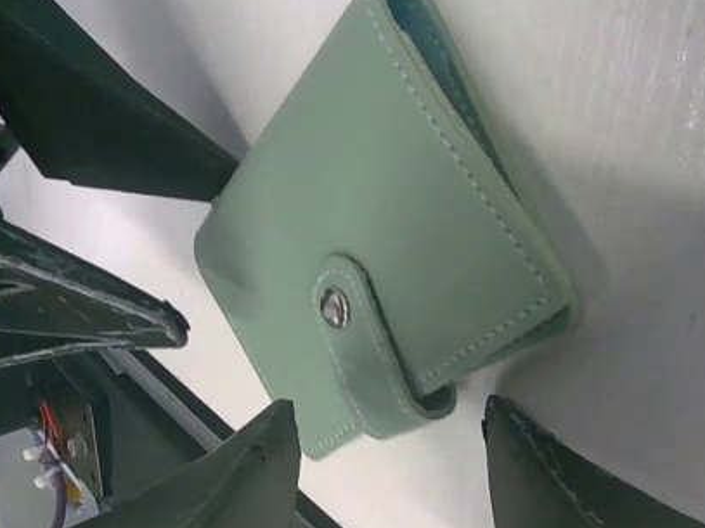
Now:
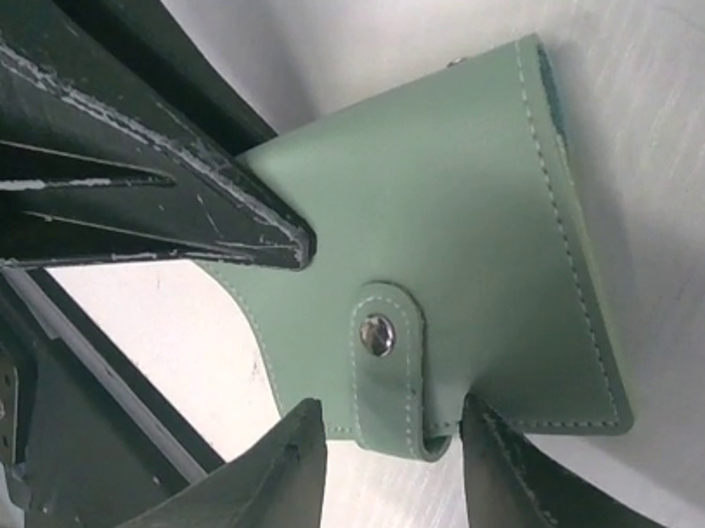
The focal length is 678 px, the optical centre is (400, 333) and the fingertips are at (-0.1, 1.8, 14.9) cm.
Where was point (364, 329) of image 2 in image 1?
[324, 305]
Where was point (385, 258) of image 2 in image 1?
[325, 232]
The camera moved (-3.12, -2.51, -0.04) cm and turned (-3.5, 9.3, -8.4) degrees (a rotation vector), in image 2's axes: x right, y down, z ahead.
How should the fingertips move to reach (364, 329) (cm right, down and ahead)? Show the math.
Same point in image 1: (324, 305)
Lens distortion: small
With the camera's turn undone = (324, 305) rotated by (3.5, -9.3, 8.4) degrees = (217, 242)
Disparity in x = 217 - 364 = -147 px
Pixels from centre = 217 - 400 = -183 px
Depth = (focal length * move right - pixels from centre * move ahead) / disparity = (678 * (-3.12) - (-183) * (-0.04)) / (-147) = (-2115.36 - 7.32) / (-147) = -2122.68 / (-147) = 14.4 cm
Right of the camera = (x - centre x) * depth / focal length = (364 - 400) * 14.4 / 678 = -0.8 cm
Down from the camera = (y - centre y) * depth / focal length = (329 - 333) * 14.4 / 678 = -0.1 cm
Offset = (right, down, depth) - fingertips = (-0.8, -0.1, 14.4) - (-0.1, 1.8, 14.9) = (-0.7, -1.9, -0.5) cm
Between the fingers? maybe
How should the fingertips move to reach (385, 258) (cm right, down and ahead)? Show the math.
Same point in image 1: (325, 232)
Lens distortion: small
With the camera's turn undone = (325, 232) rotated by (3.5, -9.3, 8.4) degrees = (229, 167)
Disparity in x = 229 - 385 = -156 px
Pixels from centre = 229 - 400 = -171 px
Depth = (focal length * move right - pixels from centre * move ahead) / disparity = (678 * (-3.12) - (-171) * (-0.04)) / (-156) = (-2115.36 - 6.84) / (-156) = -2122.2 / (-156) = 13.6 cm
Right of the camera = (x - centre x) * depth / focal length = (385 - 400) * 13.6 / 678 = -0.3 cm
Down from the camera = (y - centre y) * depth / focal length = (258 - 333) * 13.6 / 678 = -1.5 cm
Offset = (right, down, depth) - fingertips = (-0.3, -1.5, 13.6) - (-0.1, 1.8, 14.9) = (-0.2, -3.3, -1.3) cm
Between the fingers? no
